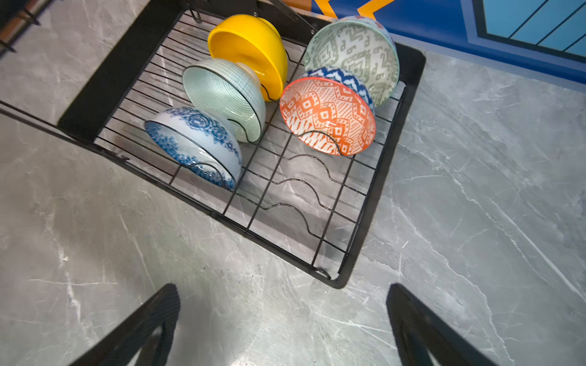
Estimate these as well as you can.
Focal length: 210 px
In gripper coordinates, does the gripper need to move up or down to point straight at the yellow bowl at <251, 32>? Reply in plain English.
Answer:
Move the gripper up.
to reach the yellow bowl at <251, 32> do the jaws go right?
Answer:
no
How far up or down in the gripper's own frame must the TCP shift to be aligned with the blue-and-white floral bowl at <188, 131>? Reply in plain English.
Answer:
The gripper should go 3.5 cm up.
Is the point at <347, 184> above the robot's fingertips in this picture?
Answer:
Yes.
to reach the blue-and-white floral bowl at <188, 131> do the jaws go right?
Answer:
no
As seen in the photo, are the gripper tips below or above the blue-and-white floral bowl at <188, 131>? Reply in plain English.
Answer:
In the photo, the gripper tips are below the blue-and-white floral bowl at <188, 131>.
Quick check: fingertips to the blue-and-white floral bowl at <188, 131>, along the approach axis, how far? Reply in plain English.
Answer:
I'd say 13.3 cm.
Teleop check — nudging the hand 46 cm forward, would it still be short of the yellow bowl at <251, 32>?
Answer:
no
